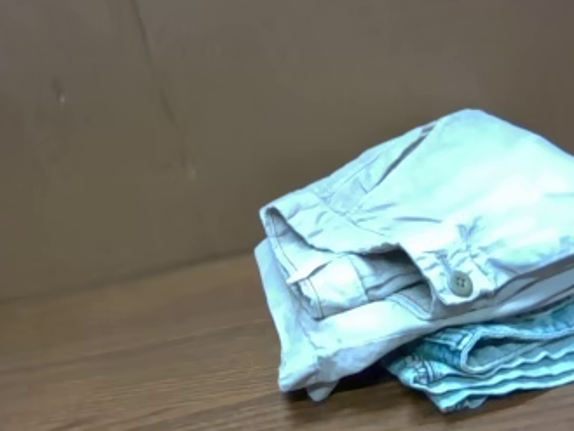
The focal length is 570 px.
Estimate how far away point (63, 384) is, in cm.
49.2
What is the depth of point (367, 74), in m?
0.536
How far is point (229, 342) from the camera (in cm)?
48.4
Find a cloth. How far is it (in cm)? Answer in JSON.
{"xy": [478, 362], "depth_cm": 33.6}
